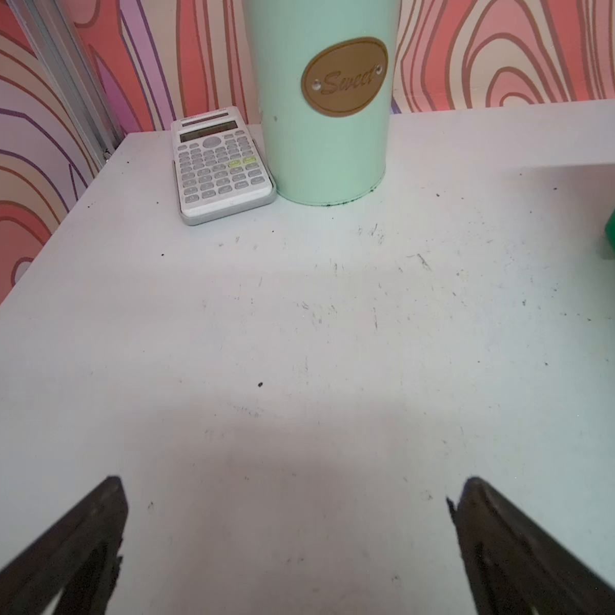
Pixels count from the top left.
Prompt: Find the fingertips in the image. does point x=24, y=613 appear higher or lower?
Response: In the image, point x=24, y=613 appears lower than the fingertips.

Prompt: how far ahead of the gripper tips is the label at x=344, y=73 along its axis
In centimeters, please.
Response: Roughly 18.7 cm.

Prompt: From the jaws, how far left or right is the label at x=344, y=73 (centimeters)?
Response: I'd say 3.4 cm to the right.

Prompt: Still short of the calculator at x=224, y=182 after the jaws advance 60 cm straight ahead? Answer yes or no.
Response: No.

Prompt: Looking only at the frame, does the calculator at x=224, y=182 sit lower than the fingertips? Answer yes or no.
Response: No.

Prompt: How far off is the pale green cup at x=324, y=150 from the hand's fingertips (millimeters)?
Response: 217 mm away.

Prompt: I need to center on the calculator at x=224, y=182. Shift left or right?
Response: That's left.

